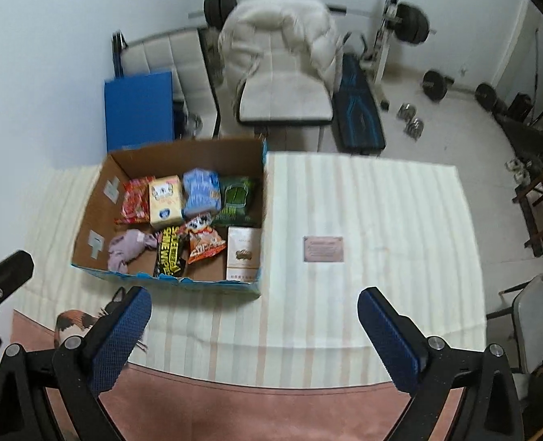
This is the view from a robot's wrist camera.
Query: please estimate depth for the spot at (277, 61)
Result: 107.3 centimetres or so.
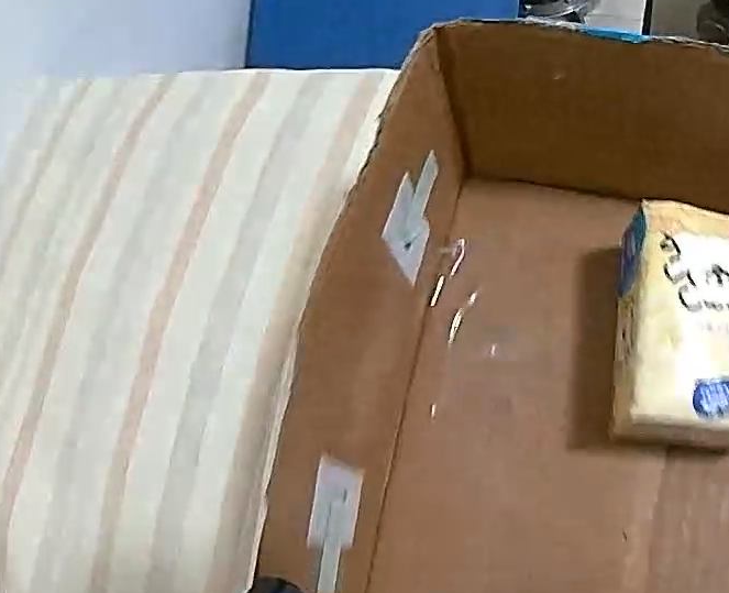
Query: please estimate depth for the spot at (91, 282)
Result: 38.6 centimetres or so.
